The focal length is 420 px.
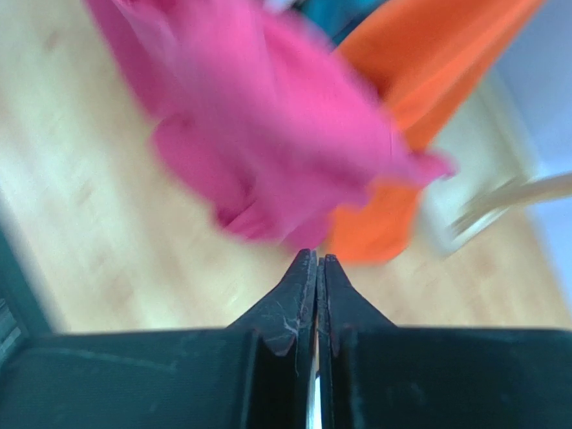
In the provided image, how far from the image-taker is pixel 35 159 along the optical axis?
1.530ft

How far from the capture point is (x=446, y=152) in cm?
64.4

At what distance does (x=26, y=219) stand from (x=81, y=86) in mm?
159

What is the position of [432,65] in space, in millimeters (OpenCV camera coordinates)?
(105, -106, 288)

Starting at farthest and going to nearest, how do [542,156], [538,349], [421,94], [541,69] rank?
[542,156] → [541,69] → [421,94] → [538,349]

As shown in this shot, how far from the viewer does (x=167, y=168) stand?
503 millimetres

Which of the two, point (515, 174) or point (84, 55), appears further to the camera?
point (515, 174)

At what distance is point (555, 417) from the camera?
29 mm

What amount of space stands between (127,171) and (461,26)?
0.383 m

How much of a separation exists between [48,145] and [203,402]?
514 millimetres

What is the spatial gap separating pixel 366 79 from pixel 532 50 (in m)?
0.391

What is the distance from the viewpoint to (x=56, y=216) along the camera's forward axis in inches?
18.33

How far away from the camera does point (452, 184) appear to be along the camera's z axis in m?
0.640

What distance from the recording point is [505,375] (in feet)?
0.101

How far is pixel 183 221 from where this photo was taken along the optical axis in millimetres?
507

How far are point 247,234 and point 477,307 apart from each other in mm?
390

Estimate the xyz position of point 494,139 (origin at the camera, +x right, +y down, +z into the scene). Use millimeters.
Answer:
(356, -129, 680)

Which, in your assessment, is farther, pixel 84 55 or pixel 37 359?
pixel 84 55

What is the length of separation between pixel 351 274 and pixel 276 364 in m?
0.536

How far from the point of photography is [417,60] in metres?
0.314

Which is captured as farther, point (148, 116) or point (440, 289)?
point (440, 289)

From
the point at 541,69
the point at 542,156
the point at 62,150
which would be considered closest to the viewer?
the point at 62,150

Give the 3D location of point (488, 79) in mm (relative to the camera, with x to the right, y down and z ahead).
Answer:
(334, -222, 655)
